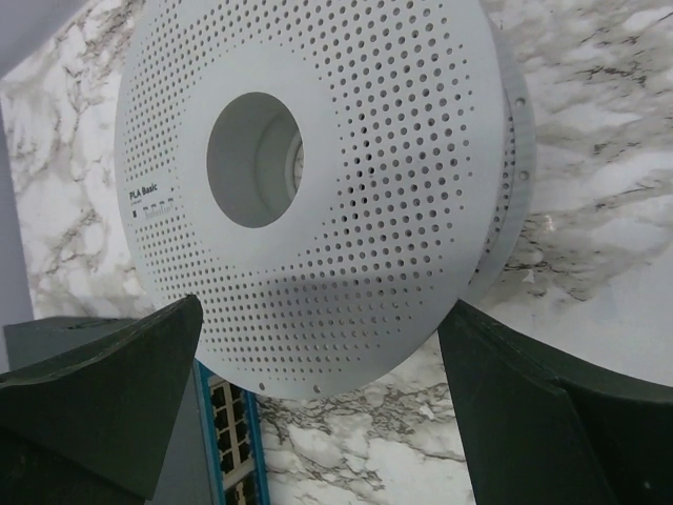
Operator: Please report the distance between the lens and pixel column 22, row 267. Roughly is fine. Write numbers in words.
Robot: forty-nine centimetres
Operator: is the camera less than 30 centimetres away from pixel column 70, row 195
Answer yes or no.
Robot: no
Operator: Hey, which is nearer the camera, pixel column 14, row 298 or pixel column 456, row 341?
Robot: pixel column 456, row 341
